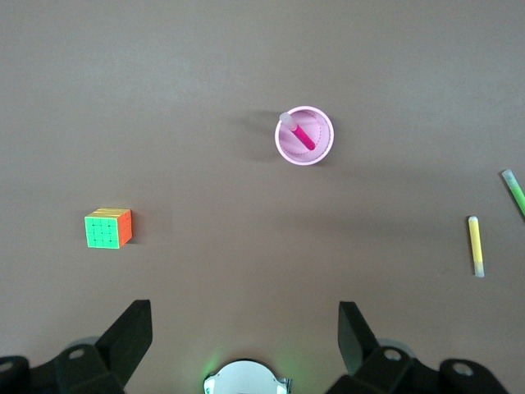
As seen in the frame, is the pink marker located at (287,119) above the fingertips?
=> Yes.
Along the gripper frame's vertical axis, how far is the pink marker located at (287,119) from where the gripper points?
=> Go 15.4 centimeters up.
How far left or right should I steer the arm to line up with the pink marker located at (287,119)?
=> Best guess: 4.3 centimeters right.
